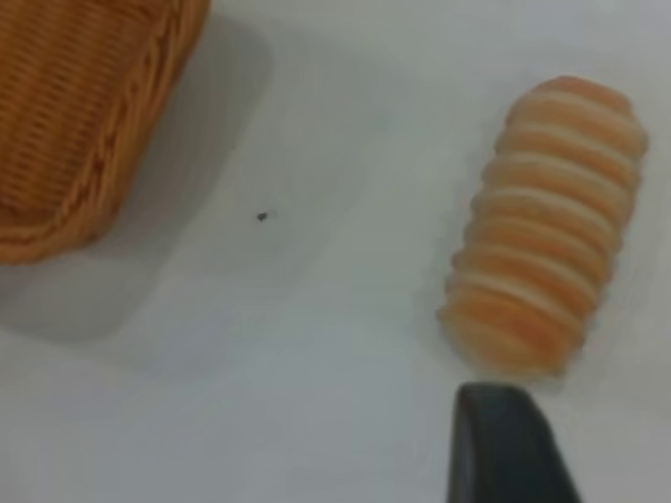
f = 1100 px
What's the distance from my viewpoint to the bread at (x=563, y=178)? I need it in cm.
47.9cm

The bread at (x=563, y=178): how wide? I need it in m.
0.062m

